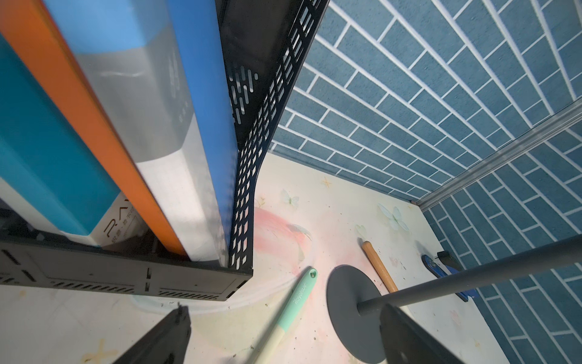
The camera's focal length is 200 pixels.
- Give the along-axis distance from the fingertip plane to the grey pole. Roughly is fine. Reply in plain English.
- That'd be 0.08m.
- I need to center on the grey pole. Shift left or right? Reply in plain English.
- That's right.
